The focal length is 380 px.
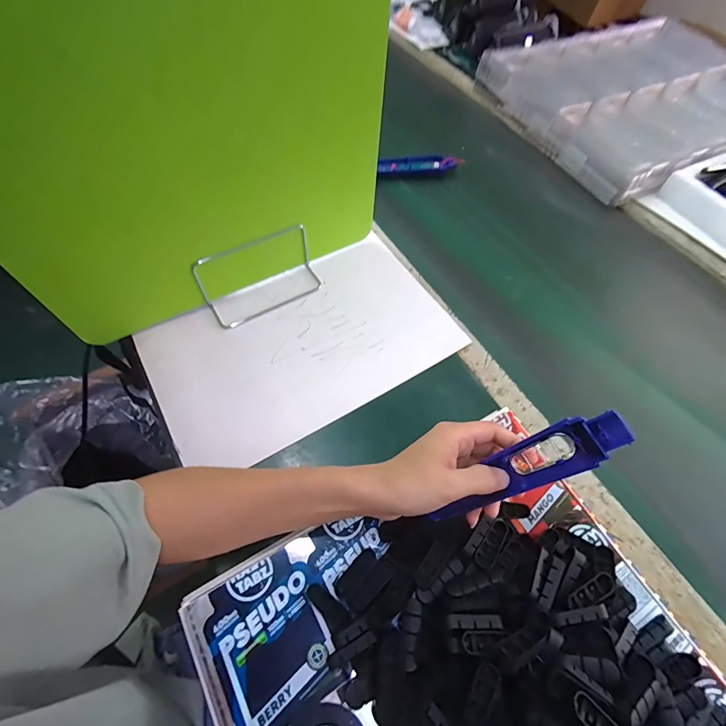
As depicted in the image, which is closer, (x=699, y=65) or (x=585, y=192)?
(x=585, y=192)

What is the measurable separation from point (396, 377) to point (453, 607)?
241 mm

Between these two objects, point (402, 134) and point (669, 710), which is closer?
point (669, 710)

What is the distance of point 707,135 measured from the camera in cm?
71.7

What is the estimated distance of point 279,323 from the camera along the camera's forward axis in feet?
1.618

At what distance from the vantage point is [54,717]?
22.7 centimetres

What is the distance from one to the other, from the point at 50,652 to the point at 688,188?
0.964 m

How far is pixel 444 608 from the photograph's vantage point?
30.7 centimetres

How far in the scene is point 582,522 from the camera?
378 mm

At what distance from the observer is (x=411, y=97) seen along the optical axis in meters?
0.841

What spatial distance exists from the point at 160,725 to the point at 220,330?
0.393 m

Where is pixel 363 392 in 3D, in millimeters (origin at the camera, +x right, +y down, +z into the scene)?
(0, 35, 446)

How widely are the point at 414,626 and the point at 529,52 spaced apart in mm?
1068

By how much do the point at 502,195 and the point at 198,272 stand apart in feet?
1.758

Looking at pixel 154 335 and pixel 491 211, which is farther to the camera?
pixel 491 211

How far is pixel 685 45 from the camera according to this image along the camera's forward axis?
895 mm

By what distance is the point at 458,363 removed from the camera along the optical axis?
0.475 metres

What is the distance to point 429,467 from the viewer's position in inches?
11.93

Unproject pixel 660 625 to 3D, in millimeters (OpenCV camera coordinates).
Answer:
(259, 228, 326)

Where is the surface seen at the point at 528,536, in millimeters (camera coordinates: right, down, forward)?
(161, 168, 364)

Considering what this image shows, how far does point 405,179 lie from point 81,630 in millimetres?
700

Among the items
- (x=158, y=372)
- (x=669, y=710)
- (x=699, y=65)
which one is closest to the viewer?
(x=669, y=710)

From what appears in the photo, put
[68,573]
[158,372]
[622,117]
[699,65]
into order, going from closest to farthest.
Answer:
[68,573] → [158,372] → [622,117] → [699,65]
